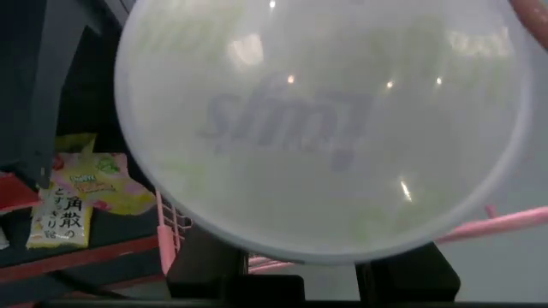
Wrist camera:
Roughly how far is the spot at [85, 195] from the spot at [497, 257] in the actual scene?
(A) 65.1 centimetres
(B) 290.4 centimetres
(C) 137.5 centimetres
C
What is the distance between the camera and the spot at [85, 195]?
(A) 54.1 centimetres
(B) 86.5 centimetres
A
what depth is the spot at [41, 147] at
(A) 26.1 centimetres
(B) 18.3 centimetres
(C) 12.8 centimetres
A
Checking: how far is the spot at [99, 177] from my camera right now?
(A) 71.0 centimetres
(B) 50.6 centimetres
B
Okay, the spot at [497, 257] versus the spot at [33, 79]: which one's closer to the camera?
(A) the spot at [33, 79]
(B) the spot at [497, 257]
A
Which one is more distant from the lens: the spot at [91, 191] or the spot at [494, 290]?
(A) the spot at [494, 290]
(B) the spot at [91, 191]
A
